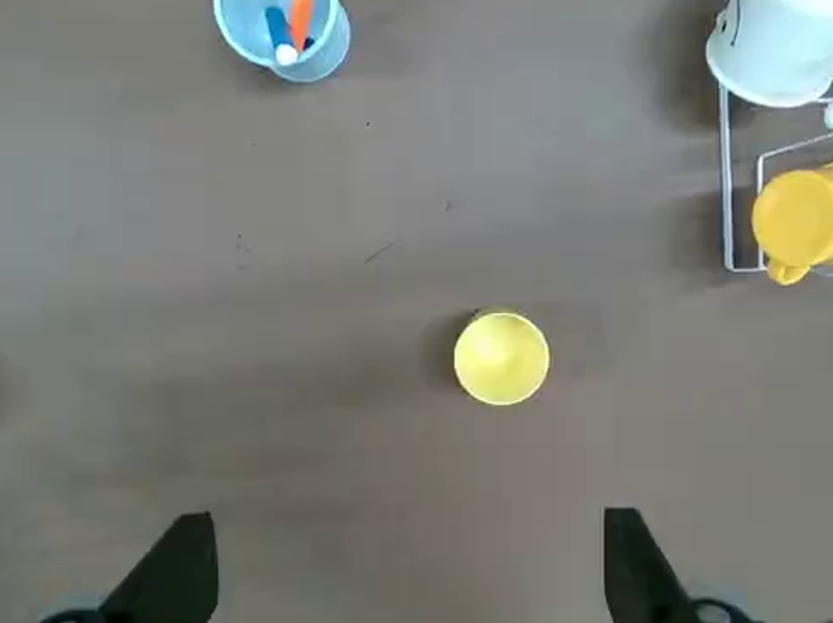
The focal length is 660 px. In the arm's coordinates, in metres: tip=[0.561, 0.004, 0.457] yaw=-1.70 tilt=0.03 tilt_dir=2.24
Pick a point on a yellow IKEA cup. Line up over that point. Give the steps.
Yellow IKEA cup: pixel (830, 215)
Where the gripper would land: (455, 274)
Error right in the picture ~ 0.250 m
Error up in the picture ~ 0.058 m
Picture right, in the arm's axes = (cos(yaw), sin(yaw)) = (cos(-1.70), sin(-1.70)) = (-0.129, -0.992)
Picture up, in the arm's axes = (-sin(yaw), cos(yaw)) = (0.992, -0.129)
Move = error right * picture right + error up * picture up = 0.250 * (-0.129, -0.992) + 0.058 * (0.992, -0.129) = (0.025, -0.255) m
Target = tip + move = (0.561, 0.004) + (0.025, -0.255) = (0.586, -0.251) m
Distance to move = sqrt(0.025**2 + (-0.255)**2) = 0.256 m
Lined up already (within 0.02 m)? 0.256 >= 0.02, so no
